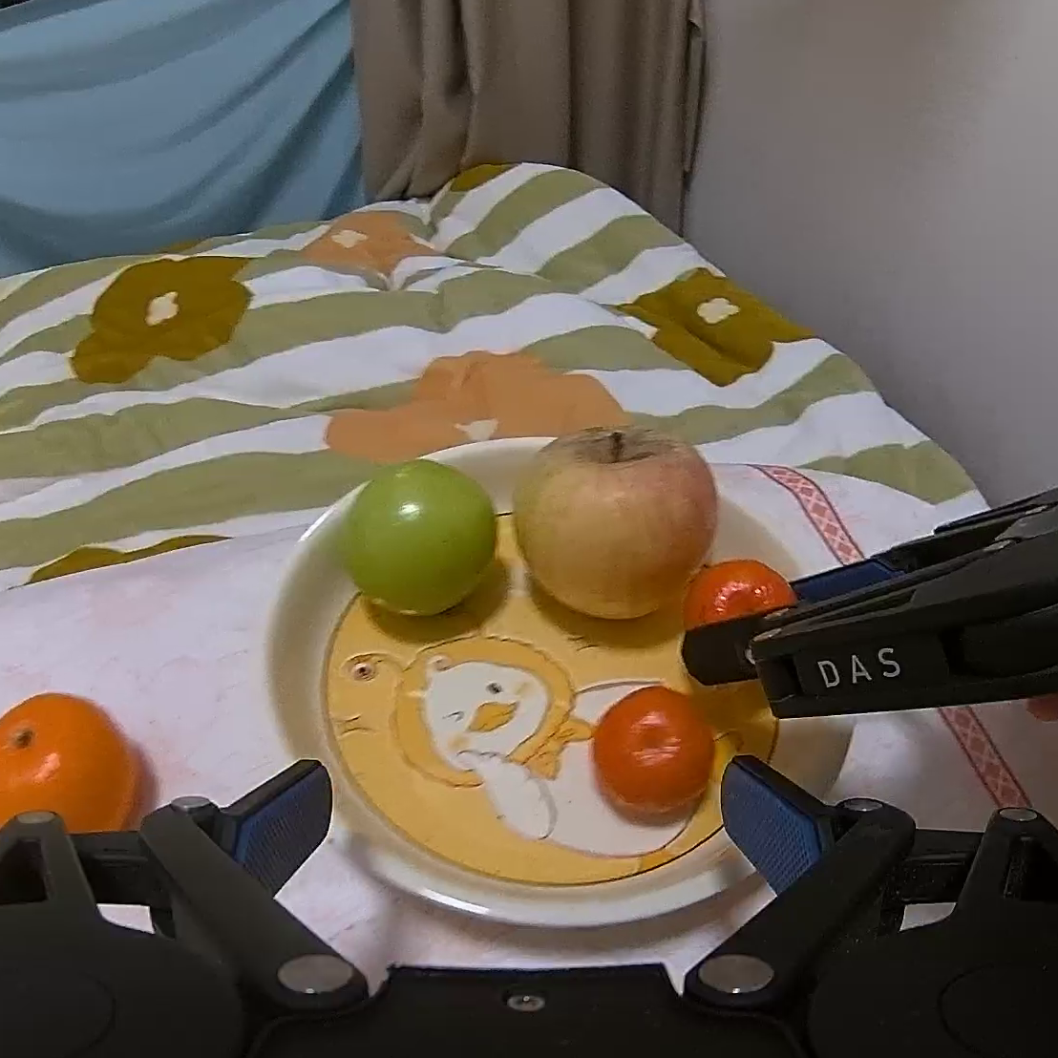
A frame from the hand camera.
Prompt: What's the straight distance from the yellow duck plate seen at (309,592) over to the green apple seen at (420,535)? In inches, please.
Response: 1.8

Prompt: Quick check: width of the reddish apple seen at (614,531)? In inches, please.
Response: 2.7

Prompt: How much is the width of the green apple seen at (420,535)? In inches, please.
Response: 2.1

Prompt: Estimate how far from the lens the green apple seen at (420,535) is. In inches, please.
Response: 9.5

